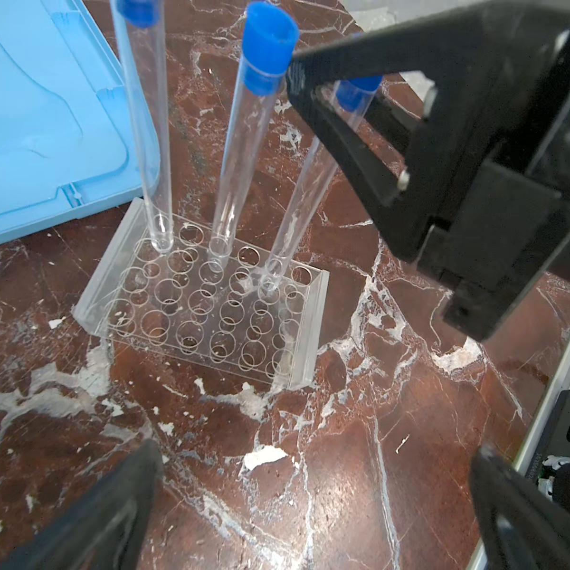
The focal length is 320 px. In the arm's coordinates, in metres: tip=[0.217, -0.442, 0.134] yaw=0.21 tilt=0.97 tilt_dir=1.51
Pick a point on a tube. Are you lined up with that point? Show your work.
Tube: pixel (144, 46)
Going straight down, the gripper lands at: (235, 459)
Error right in the image ~ -0.066 m
Error up in the image ~ 0.115 m
Image right, in the arm's axes = (cos(yaw), sin(yaw)) = (cos(0.21), sin(0.21)) = (0.978, 0.208)
Image up, in the arm's axes = (-sin(yaw), cos(yaw)) = (-0.208, 0.978)
Move = error right * image right + error up * image up = -0.066 * (0.978, 0.208) + 0.115 * (-0.208, 0.978) = (-0.088, 0.099) m
New position = tip + move = (0.217, -0.442) + (-0.088, 0.099) = (0.129, -0.343) m
Length of the move = sqrt((-0.088)**2 + 0.099**2) = 0.132 m
Lined up (within 0.02 m)? 0.132 >= 0.02, so no
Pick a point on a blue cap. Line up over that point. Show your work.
Blue cap: pixel (270, 30)
Going straight down, the gripper lands at: (235, 459)
Error right in the image ~ -0.030 m, ignoring height (the point only appears right of the landing spot because of the viewpoint)
Error up in the image ~ 0.109 m
Image right, in the arm's axes = (cos(yaw), sin(yaw)) = (cos(0.21), sin(0.21)) = (0.978, 0.208)
Image up, in the arm's axes = (-sin(yaw), cos(yaw)) = (-0.208, 0.978)
Move = error right * image right + error up * image up = -0.030 * (0.978, 0.208) + 0.109 * (-0.208, 0.978) = (-0.052, 0.100) m
New position = tip + move = (0.217, -0.442) + (-0.052, 0.100) = (0.165, -0.342) m
Length of the move = sqrt((-0.052)**2 + 0.100**2) = 0.113 m
Lined up already (within 0.02 m)? 0.113 >= 0.02, so no
